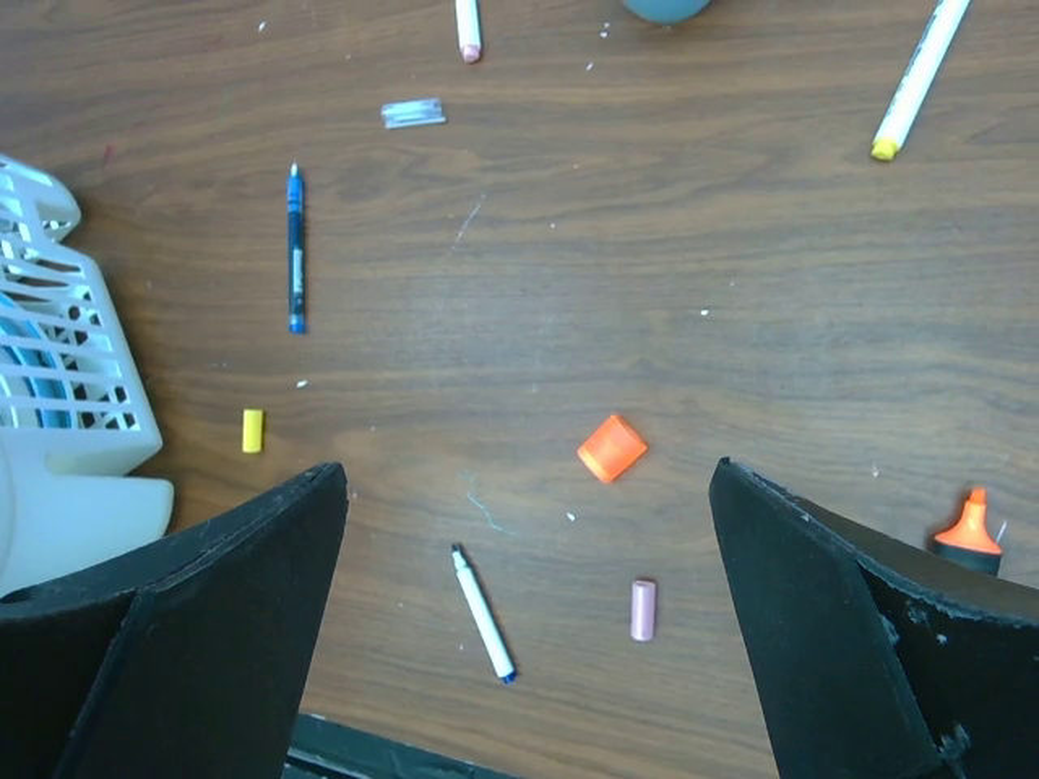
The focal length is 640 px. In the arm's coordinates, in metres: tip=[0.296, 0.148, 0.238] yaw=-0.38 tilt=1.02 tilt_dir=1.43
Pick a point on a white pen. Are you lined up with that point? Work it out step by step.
White pen: pixel (478, 604)
Spot straight below the gripper: (675, 468)
Error right in the image ≈ -0.119 m
Error up in the image ≈ -0.083 m
Image right, in the arm's axes = (cos(yaw), sin(yaw)) = (cos(-0.38), sin(-0.38)) = (0.929, -0.371)
Image up, in the arm's axes = (-sin(yaw), cos(yaw)) = (0.371, 0.929)
Move = error right · image right + error up · image up = -0.119 · (0.929, -0.371) + (-0.083) · (0.371, 0.929) = (-0.141, -0.033) m
Target = tip + move = (0.296, 0.148) + (-0.141, -0.033) = (0.155, 0.115) m
Distance to move = √((-0.141)² + (-0.033)²) = 0.145 m
Lined up (within 0.02 m)? 0.145 ≥ 0.02, so no
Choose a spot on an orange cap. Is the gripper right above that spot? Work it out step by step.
Orange cap: pixel (614, 445)
Spot straight below the gripper: (675, 468)
Error right in the image ≈ -0.031 m
Error up in the image ≈ 0.012 m
Image right, in the arm's axes = (cos(yaw), sin(yaw)) = (cos(-0.38), sin(-0.38)) = (0.929, -0.371)
Image up, in the arm's axes = (-sin(yaw), cos(yaw)) = (0.371, 0.929)
Move = error right · image right + error up · image up = -0.031 · (0.929, -0.371) + 0.012 · (0.371, 0.929) = (-0.024, 0.023) m
Target = tip + move = (0.296, 0.148) + (-0.024, 0.023) = (0.272, 0.171) m
Distance to move = √((-0.024)² + 0.023²) = 0.033 m
Lined up (within 0.02 m)? 0.033 ≥ 0.02, so no
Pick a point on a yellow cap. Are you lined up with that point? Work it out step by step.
Yellow cap: pixel (250, 417)
Spot straight below the gripper: (675, 468)
Error right in the image ≈ -0.294 m
Error up in the image ≈ 0.033 m
Image right, in the arm's axes = (cos(yaw), sin(yaw)) = (cos(-0.38), sin(-0.38)) = (0.929, -0.371)
Image up, in the arm's axes = (-sin(yaw), cos(yaw)) = (0.371, 0.929)
Move = error right · image right + error up · image up = -0.294 · (0.929, -0.371) + 0.033 · (0.371, 0.929) = (-0.261, 0.140) m
Target = tip + move = (0.296, 0.148) + (-0.261, 0.140) = (0.035, 0.288) m
Distance to move = √((-0.261)² + 0.140²) = 0.296 m
Lined up (within 0.02 m)? 0.296 ≥ 0.02, so no
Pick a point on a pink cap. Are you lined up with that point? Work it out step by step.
Pink cap: pixel (643, 591)
Spot straight below the gripper: (675, 468)
Error right in the image ≈ -0.017 m
Error up in the image ≈ -0.067 m
Image right, in the arm's axes = (cos(yaw), sin(yaw)) = (cos(-0.38), sin(-0.38)) = (0.929, -0.371)
Image up, in the arm's axes = (-sin(yaw), cos(yaw)) = (0.371, 0.929)
Move = error right · image right + error up · image up = -0.017 · (0.929, -0.371) + (-0.067) · (0.371, 0.929) = (-0.041, -0.056) m
Target = tip + move = (0.296, 0.148) + (-0.041, -0.056) = (0.255, 0.092) m
Distance to move = √((-0.041)² + (-0.056)²) = 0.069 m
Lined up (within 0.02 m)? 0.069 ≥ 0.02, so no
